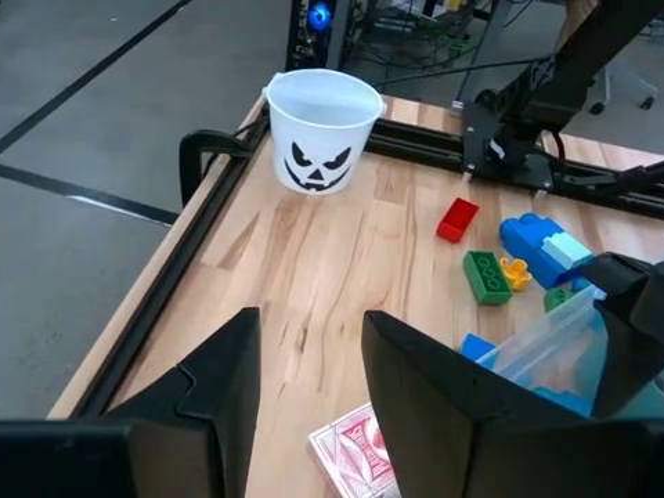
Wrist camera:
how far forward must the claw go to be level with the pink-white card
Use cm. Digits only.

19.8

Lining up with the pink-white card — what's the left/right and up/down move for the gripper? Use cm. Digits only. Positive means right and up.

4.7, -21.9

